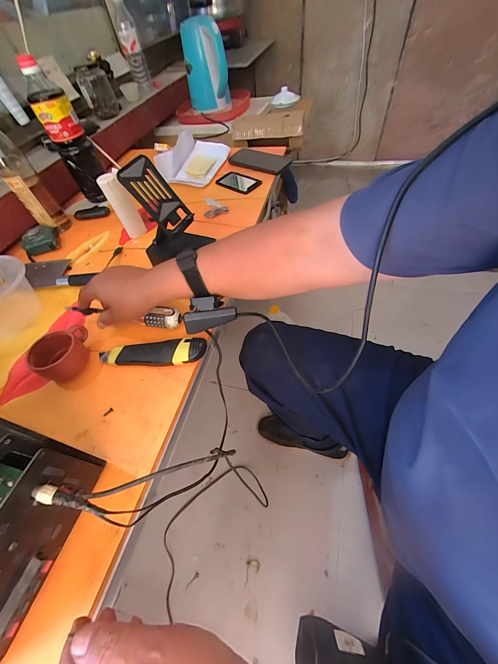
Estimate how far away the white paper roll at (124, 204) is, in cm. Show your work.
Opposite edges: (105, 173), (138, 237)
Actual size ≈ 14.9 cm
Size in the image = √((138 - 105)² + (237 - 173)²) = 72 px
Focal length ≈ 260 px
Depth = focal length × actual size / size in the image = 260 × 14.9 / 72 = 53.8 cm
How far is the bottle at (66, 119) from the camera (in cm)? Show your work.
Opposite edges: (20, 54), (98, 203)
Actual size ≈ 39.1 cm
Size in the image = √((98 - 20)² + (203 - 54)²) = 168 px
Depth = focal length × actual size / size in the image = 260 × 39.1 / 168 = 60.5 cm
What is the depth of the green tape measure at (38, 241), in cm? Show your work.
Opposite edges: (21, 241), (60, 241)
Actual size ≈ 8.8 cm
Size in the image = 60 - 21 = 39 px
Depth = focal length × actual size / size in the image = 260 × 8.8 / 39 = 58.7 cm
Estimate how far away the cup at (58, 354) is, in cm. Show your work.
Opposite edges: (27, 354), (89, 354)
Actual size ≈ 9.1 cm
Size in the image = 89 - 27 = 62 px
Depth = focal length × actual size / size in the image = 260 × 9.1 / 62 = 38.2 cm
